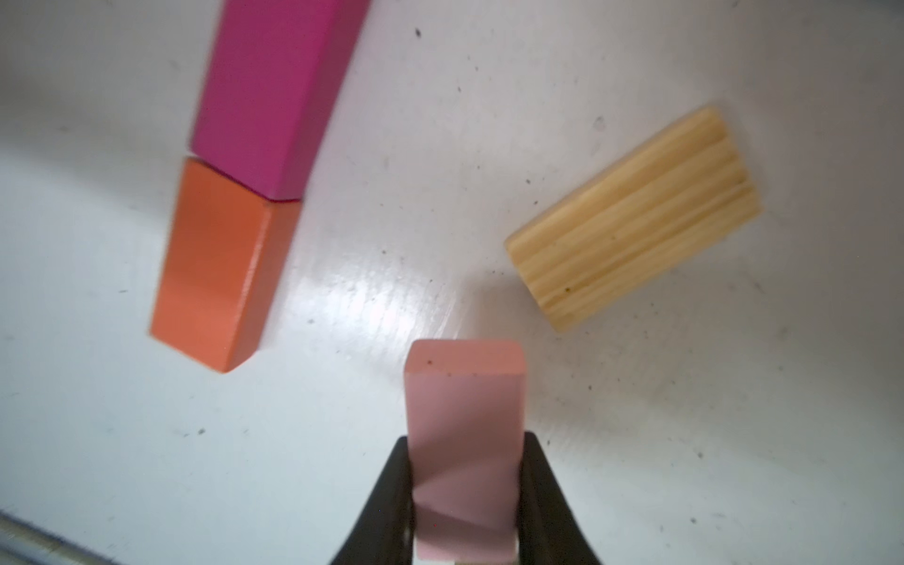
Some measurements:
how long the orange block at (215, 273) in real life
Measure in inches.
2.3
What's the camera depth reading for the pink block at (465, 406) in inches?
3.0
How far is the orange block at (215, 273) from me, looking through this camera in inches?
4.0
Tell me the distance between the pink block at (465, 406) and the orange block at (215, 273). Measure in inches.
3.5
